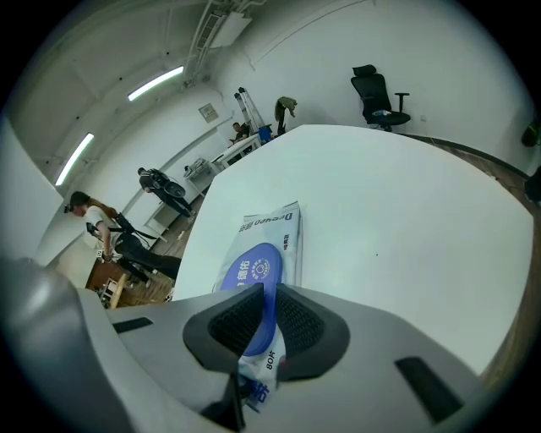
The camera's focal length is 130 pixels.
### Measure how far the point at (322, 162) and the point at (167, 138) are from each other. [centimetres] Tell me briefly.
Taking depth into account, the point at (322, 162) and the point at (167, 138) are 430.7 centimetres apart.

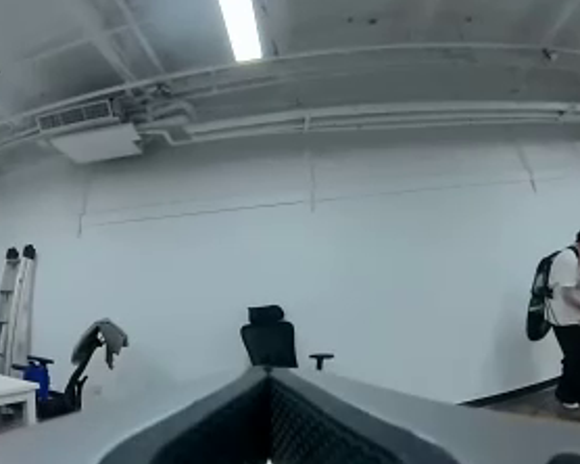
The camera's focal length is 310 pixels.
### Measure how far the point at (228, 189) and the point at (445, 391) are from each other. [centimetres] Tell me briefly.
Taking depth into account, the point at (228, 189) and the point at (445, 391) are 288.1 centimetres apart.

